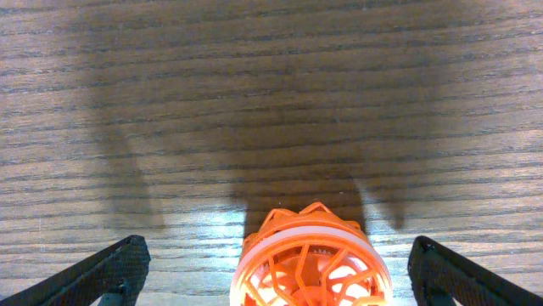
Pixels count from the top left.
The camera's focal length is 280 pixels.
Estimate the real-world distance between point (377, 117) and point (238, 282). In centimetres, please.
about 7 cm
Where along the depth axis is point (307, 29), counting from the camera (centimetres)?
about 9 cm
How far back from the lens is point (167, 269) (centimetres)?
about 11 cm
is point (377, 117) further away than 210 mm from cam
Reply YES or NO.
NO
